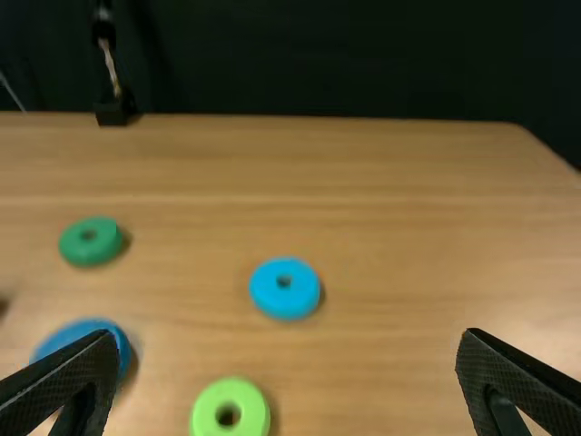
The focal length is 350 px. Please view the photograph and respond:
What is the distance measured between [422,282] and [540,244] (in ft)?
0.559

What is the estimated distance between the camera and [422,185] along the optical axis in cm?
48.0

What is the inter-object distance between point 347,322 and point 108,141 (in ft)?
1.441

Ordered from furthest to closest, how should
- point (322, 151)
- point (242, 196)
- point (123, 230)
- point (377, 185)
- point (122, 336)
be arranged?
point (322, 151) → point (377, 185) → point (242, 196) → point (123, 230) → point (122, 336)

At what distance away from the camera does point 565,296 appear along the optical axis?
0.347 metres

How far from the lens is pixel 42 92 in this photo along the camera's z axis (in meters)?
0.636

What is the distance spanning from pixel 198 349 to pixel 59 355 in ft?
0.735

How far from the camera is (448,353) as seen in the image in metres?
0.293

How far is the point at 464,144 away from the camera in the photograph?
579mm

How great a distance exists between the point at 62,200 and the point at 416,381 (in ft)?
1.397

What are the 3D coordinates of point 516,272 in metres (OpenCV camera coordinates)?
(0.245, 0.055, 0.369)

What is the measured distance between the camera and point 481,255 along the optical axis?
38.5cm

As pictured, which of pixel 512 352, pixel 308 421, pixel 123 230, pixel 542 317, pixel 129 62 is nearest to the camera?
pixel 512 352

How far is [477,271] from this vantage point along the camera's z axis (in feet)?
1.202

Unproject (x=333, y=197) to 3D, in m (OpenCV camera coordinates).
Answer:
(0.062, -0.028, 0.449)

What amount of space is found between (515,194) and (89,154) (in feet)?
1.958

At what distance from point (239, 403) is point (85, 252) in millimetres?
209

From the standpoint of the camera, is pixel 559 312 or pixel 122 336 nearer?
pixel 122 336

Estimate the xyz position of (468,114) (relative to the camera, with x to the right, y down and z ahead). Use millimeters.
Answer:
(360, -205, 683)

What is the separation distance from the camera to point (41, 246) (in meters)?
0.362

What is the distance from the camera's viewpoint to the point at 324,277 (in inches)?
13.76

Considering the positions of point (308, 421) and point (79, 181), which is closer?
point (308, 421)

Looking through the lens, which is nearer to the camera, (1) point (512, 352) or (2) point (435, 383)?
(1) point (512, 352)
